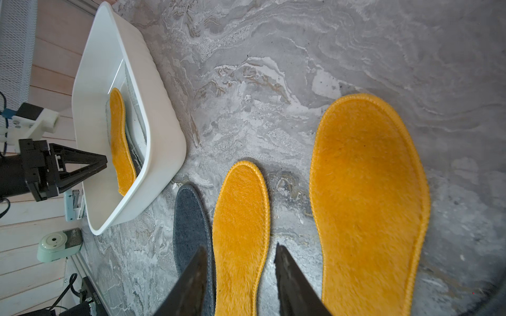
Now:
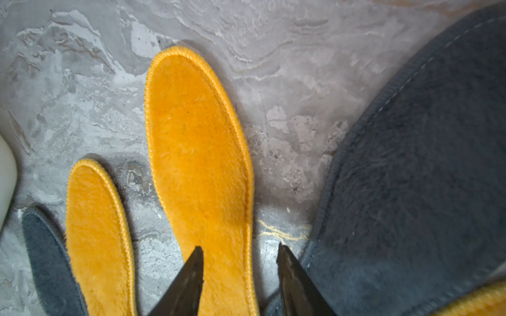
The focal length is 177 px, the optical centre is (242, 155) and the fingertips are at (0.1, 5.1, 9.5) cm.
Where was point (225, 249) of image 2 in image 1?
[383, 272]
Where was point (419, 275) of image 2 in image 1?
out of view
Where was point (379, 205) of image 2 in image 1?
out of view
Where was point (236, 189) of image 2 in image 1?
[409, 222]
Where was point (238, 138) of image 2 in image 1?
[419, 177]
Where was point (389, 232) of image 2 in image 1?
out of view
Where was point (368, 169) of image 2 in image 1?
out of view
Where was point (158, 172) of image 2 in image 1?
[318, 186]
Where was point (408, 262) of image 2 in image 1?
out of view
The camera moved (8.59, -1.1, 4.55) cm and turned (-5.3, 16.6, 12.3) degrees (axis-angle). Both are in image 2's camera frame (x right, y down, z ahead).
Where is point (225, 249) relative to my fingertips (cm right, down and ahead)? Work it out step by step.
Same point in image 1: (383, 272)
Lens distortion: small
Corrected for the turn = (383, 272) rotated by (5.3, -16.6, -12.3) degrees = (324, 212)
Shift in x = 324 - 225 = 99 px
Pixels from centre = 324 - 242 = 82 px
Depth = (focal length * move right - pixels from centre * move ahead) / shift = (177 * 8.59 - 82 * 4.55) / 99 = (1520.43 - 373.1) / 99 = 1147.33 / 99 = 11.6 cm
Right of the camera ~ -1.1 cm
Down from the camera ~ 5.8 cm
Offset = (right, down, depth) - fingertips = (-1.1, 5.8, 11.6) - (0.1, 5.1, 9.5) = (-1.2, 0.7, 2.1) cm
Would the fingertips close on that exact spot? no
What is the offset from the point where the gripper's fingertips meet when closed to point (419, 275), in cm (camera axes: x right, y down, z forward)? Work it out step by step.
Same point in image 1: out of view, so can't triangulate
Depth ~ 9.2 cm
Right of the camera ~ 9.2 cm
Down from the camera ~ 5.8 cm
Offset = (right, down, depth) - fingertips = (9.2, 5.8, 9.2) - (0.1, 5.1, 9.5) = (9.1, 0.7, -0.3) cm
Would the fingertips close on that exact spot? no
